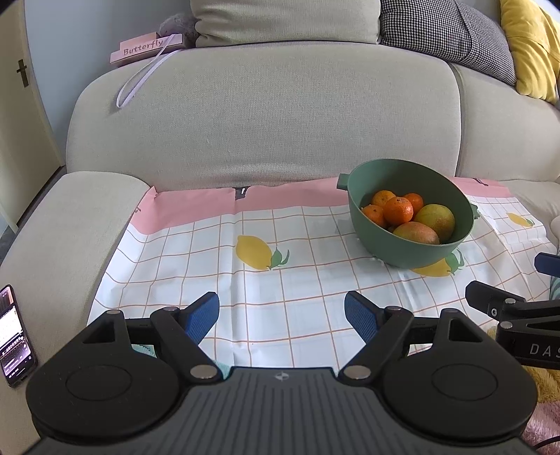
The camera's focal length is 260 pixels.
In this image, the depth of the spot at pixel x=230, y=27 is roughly 0.407m.
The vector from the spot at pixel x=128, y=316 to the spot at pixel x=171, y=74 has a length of 0.457m.
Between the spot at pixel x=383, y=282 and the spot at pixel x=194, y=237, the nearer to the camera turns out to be the spot at pixel x=383, y=282.
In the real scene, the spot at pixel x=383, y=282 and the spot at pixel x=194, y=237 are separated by 0.296m, point to point.
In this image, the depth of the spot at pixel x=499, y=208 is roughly 0.438m.
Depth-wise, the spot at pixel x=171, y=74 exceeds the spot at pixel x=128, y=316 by 0.137m.
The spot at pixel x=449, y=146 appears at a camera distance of 0.523m.
